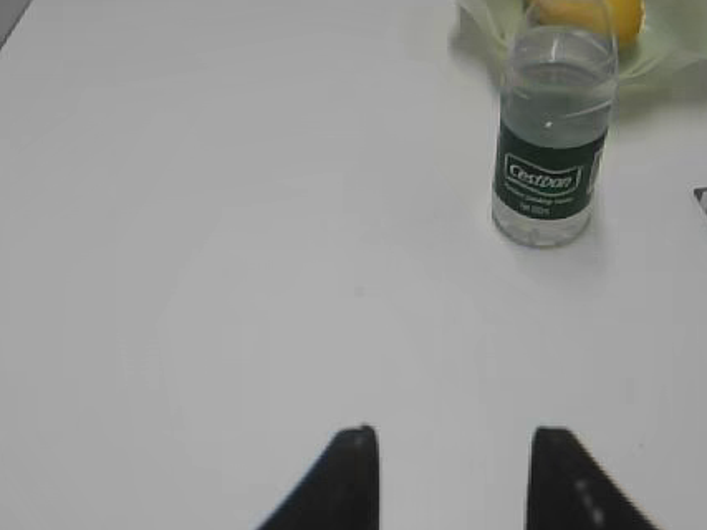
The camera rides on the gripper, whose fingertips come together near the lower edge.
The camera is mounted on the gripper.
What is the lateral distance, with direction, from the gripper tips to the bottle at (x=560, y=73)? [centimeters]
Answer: 5.7 centimeters right, more or less.
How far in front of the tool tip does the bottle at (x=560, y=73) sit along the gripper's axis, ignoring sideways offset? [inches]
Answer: Still 11.9 inches.
